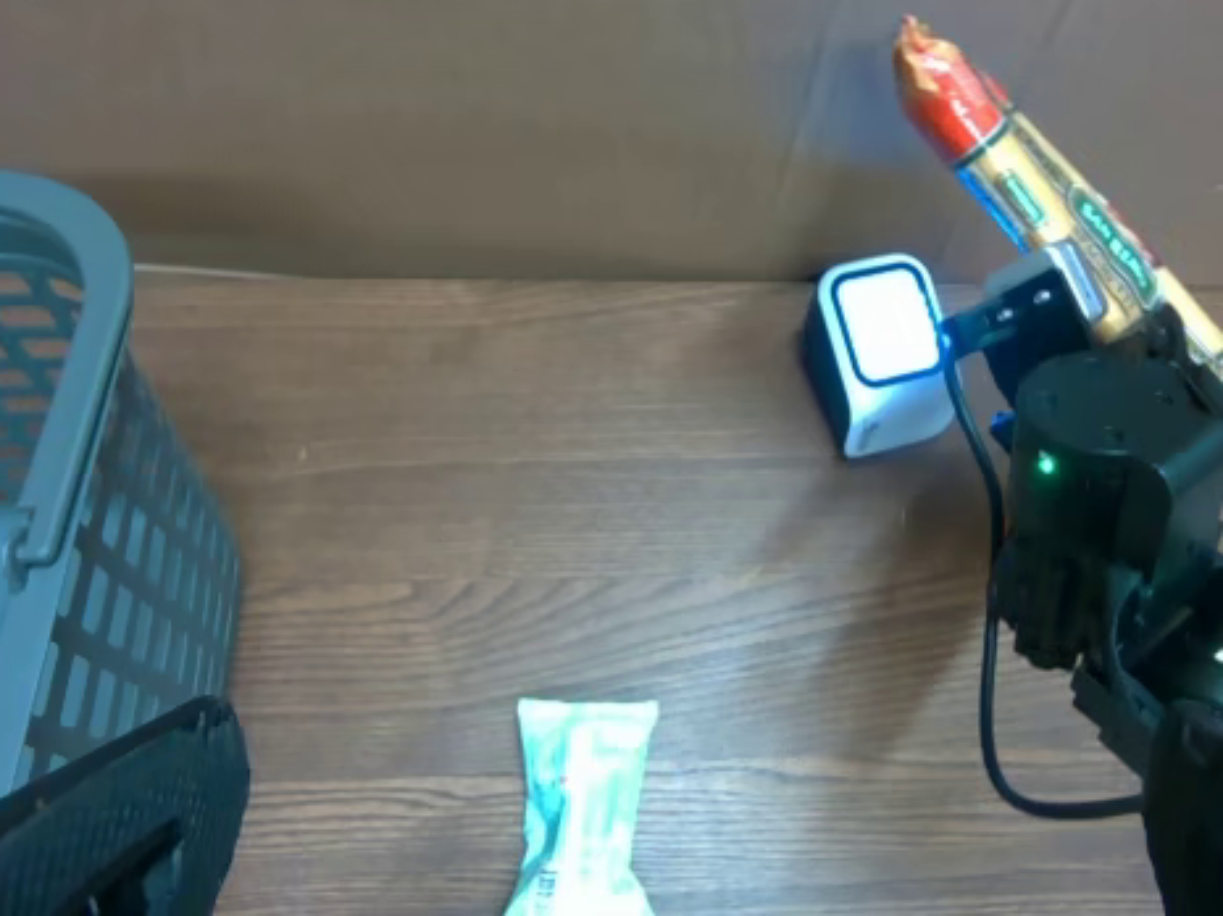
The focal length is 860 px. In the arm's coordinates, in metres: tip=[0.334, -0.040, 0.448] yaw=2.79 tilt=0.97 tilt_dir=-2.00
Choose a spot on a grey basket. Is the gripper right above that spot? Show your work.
Grey basket: at (40, 583)
Where the gripper would land: (593, 883)
Offset right in the image ~ -0.202 m
Offset up in the image ~ 0.083 m
Image right, in the arm's axes = (cos(yaw), sin(yaw)) = (cos(2.79), sin(2.79)) = (-0.939, 0.344)
Image up, in the arm's axes = (-sin(yaw), cos(yaw)) = (-0.344, -0.939)
Move = offset right * image right + offset up * image up = -0.202 * (-0.939, 0.344) + 0.083 * (-0.344, -0.939) = (0.161, -0.147) m
Target = tip + move = (0.334, -0.040) + (0.161, -0.147) = (0.495, -0.187) m
Length of the move = sqrt(0.161**2 + (-0.147)**2) = 0.218 m
Lined up (within 0.02 m)? 0.218 >= 0.02, so no
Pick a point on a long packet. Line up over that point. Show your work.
Long packet: at (1016, 175)
Where the gripper would land: (593, 883)
Offset right in the image ~ 0.191 m
Offset up in the image ~ 0.316 m
Image right, in the arm's axes = (cos(yaw), sin(yaw)) = (cos(2.79), sin(2.79)) = (-0.939, 0.344)
Image up, in the arm's axes = (-sin(yaw), cos(yaw)) = (-0.344, -0.939)
Move = offset right * image right + offset up * image up = 0.191 * (-0.939, 0.344) + 0.316 * (-0.344, -0.939) = (-0.288, -0.231) m
Target = tip + move = (0.334, -0.040) + (-0.288, -0.231) = (0.046, -0.271) m
Length of the move = sqrt((-0.288)**2 + (-0.231)**2) = 0.369 m
Lined up already (within 0.02 m)? 0.369 >= 0.02, so no
